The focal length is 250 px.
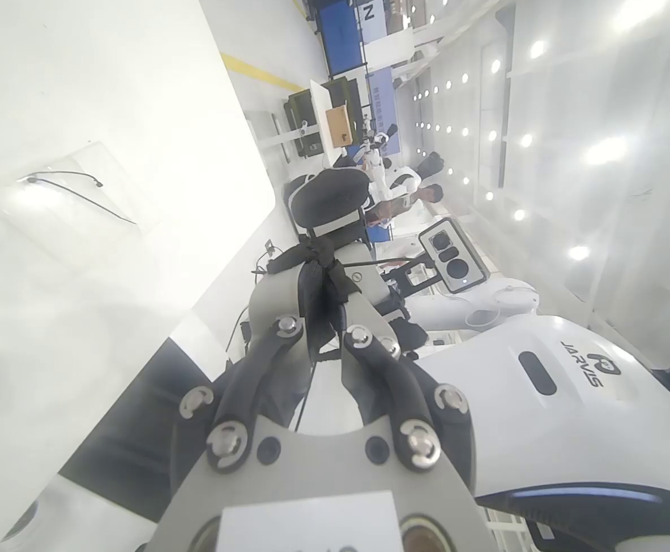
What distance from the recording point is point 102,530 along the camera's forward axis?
48.0 cm

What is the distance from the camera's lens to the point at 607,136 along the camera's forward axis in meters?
3.367

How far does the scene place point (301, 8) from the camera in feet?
13.546

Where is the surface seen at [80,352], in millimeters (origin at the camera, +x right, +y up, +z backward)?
(-248, -74, -243)

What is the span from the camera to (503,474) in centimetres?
33.7

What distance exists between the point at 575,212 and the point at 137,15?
5.362m

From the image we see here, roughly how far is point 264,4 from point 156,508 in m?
4.077

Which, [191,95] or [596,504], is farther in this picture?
[191,95]

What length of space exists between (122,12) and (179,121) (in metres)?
0.137

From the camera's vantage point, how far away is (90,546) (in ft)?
1.519

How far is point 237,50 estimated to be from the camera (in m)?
1.940

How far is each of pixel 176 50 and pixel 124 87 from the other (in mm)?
183

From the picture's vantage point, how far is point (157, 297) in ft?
1.085

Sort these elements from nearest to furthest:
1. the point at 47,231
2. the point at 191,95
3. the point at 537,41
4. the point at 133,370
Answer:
the point at 47,231 < the point at 133,370 < the point at 191,95 < the point at 537,41

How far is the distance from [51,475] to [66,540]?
1.374 feet

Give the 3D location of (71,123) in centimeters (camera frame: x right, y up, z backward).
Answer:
(-28.2, 16.4, -26.1)

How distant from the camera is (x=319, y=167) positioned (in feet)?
12.259

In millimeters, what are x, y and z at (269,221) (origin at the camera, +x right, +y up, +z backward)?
(-537, 450, -2042)

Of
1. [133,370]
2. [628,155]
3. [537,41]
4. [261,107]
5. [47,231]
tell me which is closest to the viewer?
[47,231]

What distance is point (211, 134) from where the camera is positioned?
1.617 feet

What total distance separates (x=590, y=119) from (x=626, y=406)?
505.1 cm

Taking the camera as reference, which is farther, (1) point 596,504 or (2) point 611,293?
(2) point 611,293
